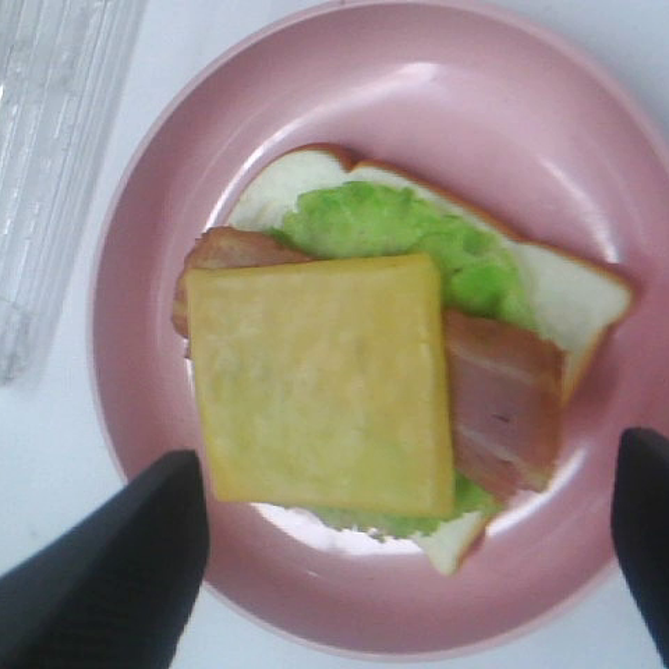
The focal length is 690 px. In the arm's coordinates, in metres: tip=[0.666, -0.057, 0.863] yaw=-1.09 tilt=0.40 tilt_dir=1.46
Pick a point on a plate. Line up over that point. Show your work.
Plate: pixel (462, 94)
Where the gripper would land: (487, 375)
Gap right in the image ≈ -0.018 m
Gap up in the image ≈ 0.085 m
Image right, in the arm's axes = (cos(yaw), sin(yaw)) = (cos(-1.09), sin(-1.09)) = (0.462, -0.887)
Image up, in the arm's axes = (-sin(yaw), cos(yaw)) = (0.887, 0.462)
Move = gap right × image right + gap up × image up = -0.018 × (0.462, -0.887) + 0.085 × (0.887, 0.462) = (0.067, 0.055) m
Goal = tip + move = (0.666, -0.057) + (0.067, 0.055) = (0.733, -0.002) m
Length of the move = √(0.067² + 0.055²) = 0.087 m
Lined up before moving (within 0.02 m)? 0.087 ≥ 0.02, so no
